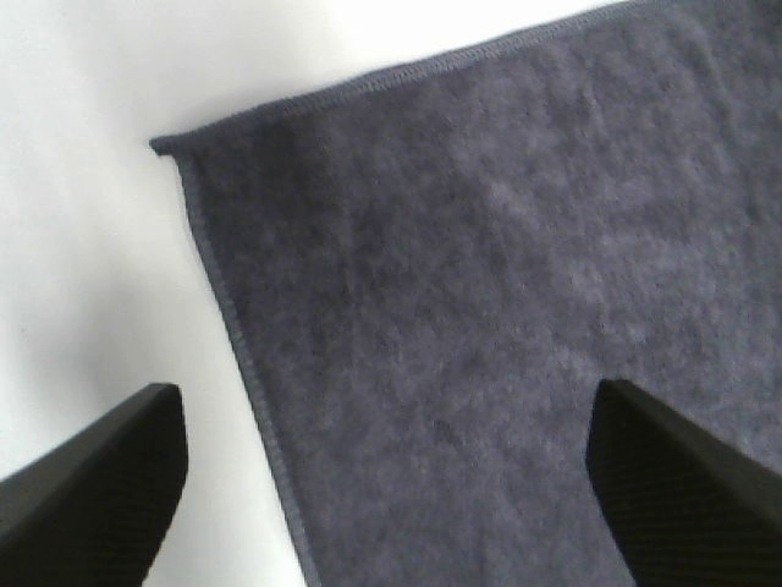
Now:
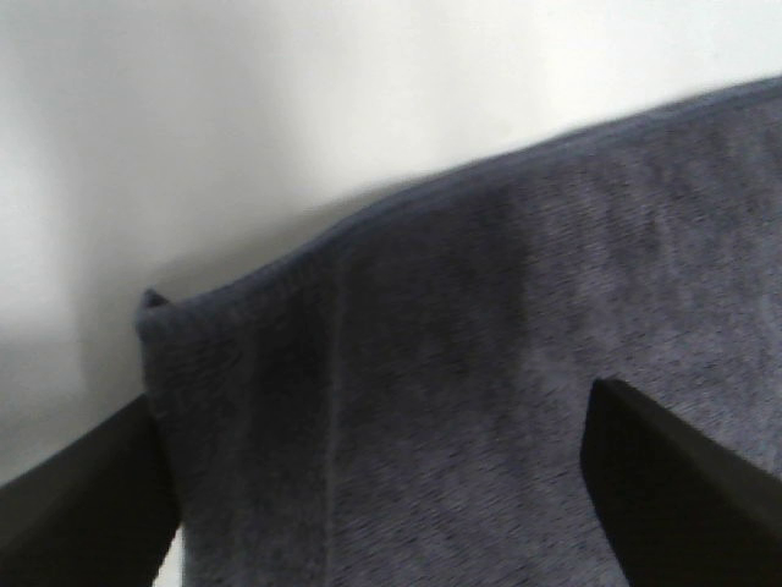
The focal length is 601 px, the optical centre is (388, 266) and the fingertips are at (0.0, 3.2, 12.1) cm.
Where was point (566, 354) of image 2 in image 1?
[527, 189]
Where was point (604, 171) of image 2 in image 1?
[539, 58]
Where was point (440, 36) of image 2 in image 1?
out of view
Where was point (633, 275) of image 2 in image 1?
[571, 134]
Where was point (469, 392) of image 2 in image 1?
[458, 210]
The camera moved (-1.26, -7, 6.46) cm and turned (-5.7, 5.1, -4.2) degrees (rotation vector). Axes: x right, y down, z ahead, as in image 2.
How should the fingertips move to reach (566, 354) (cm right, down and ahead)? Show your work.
Match in image 1: (527, 189)
Lens distortion: small
Without the rotation = (527, 189) rotated by (5.7, -5.1, 4.2) degrees = (481, 138)
Parallax in y = 138 - 354 = -216 px
Pixels from centre = 138 - 266 = -128 px
Depth = (focal length * move down - pixels from centre * move ahead) / parallax = (601 * (-7) - (-128) * 6.46) / (-216) = (-4207 - (-826.88)) / (-216) = -3380.12 / (-216) = 15.6 cm
Right of the camera = (x - centre x) * depth / focal length = (566 - 388) * 15.6 / 601 = 4.6 cm
Down from the camera = (y - centre y) * depth / focal length = (354 - 266) * 15.6 / 601 = 2.3 cm
From the fingertips = (right, down, depth) - fingertips = (4.6, 2.3, 15.6) - (0.0, 3.2, 12.1) = (4.6, -0.9, 3.5) cm
Would the fingertips close on that exact spot? no
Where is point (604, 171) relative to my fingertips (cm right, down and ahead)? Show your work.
Match in image 1: (539, 58)
Lens distortion: small
Without the rotation = (539, 58) rotated by (5.7, -5.1, 4.2) degrees = (505, 3)
Parallax in y = 3 - 171 = -168 px
Pixels from centre = 3 - 266 = -263 px
Depth = (focal length * move down - pixels from centre * move ahead) / parallax = (601 * (-7) - (-263) * 6.46) / (-168) = (-4207 - (-1698.98)) / (-168) = -2508.02 / (-168) = 14.9 cm
Right of the camera = (x - centre x) * depth / focal length = (604 - 388) * 14.9 / 601 = 5.4 cm
Down from the camera = (y - centre y) * depth / focal length = (171 - 266) * 14.9 / 601 = -2.4 cm
From the fingertips = (right, down, depth) - fingertips = (5.4, -2.4, 14.9) - (0.0, 3.2, 12.1) = (5.4, -5.6, 2.8) cm
Would the fingertips close on that exact spot? no
